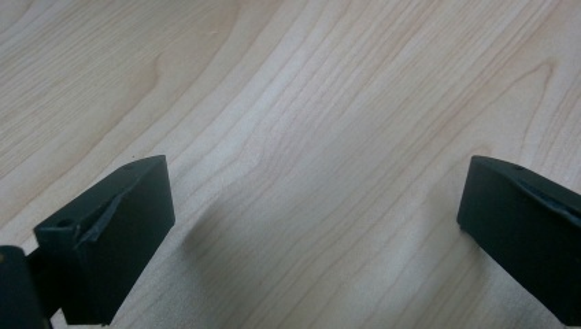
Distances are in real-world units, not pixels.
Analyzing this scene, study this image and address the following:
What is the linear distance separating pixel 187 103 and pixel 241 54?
1.62 inches

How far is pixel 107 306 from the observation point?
0.07m

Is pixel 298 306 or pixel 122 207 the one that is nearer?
pixel 122 207

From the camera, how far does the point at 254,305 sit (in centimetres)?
12.5

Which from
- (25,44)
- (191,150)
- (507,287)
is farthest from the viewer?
(25,44)

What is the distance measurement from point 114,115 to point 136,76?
0.085 ft

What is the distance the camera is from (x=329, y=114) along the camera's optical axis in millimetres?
151

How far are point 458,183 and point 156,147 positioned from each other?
14.7 cm

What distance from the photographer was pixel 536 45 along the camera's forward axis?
6.19 inches

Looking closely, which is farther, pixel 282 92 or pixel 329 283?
pixel 282 92

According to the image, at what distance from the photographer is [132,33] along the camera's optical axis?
17.7 cm

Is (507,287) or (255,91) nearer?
(507,287)

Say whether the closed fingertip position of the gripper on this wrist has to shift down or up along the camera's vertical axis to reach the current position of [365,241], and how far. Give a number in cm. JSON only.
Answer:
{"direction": "down", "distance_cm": 3.2}

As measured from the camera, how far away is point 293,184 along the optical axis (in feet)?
0.46

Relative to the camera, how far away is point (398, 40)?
0.535ft

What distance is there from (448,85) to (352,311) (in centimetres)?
12.0

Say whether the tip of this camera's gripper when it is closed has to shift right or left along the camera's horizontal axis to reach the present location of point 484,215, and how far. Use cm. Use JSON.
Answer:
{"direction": "right", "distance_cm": 4.8}

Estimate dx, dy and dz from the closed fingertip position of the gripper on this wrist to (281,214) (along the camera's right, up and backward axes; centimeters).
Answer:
(-1.4, -2.1, -2.5)

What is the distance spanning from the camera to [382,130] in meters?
0.15

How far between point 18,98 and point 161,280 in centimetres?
13.6

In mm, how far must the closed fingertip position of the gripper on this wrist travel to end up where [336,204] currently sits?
32

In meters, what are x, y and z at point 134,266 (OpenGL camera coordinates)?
(-0.040, -0.026, -0.075)

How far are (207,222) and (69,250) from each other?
0.267ft

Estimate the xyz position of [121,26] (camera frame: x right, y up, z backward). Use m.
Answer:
(-0.103, 0.084, -0.179)

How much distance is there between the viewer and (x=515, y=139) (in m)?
0.14

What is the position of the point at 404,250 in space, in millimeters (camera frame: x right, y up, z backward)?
(49, -37, -128)

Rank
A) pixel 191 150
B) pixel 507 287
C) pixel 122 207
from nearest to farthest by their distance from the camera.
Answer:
pixel 122 207 → pixel 507 287 → pixel 191 150
